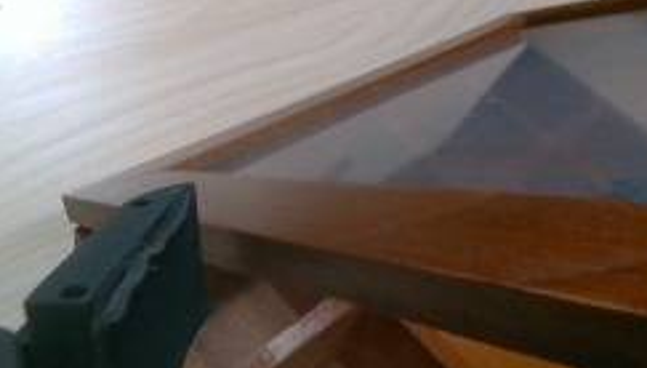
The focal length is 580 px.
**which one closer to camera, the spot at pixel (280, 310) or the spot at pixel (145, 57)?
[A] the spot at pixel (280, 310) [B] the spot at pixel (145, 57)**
A

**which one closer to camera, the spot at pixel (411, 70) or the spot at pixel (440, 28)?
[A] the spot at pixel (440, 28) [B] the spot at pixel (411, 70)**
B

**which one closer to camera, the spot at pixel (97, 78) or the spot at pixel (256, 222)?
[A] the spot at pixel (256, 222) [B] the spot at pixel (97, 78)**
A

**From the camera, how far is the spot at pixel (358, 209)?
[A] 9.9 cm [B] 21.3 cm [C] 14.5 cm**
A

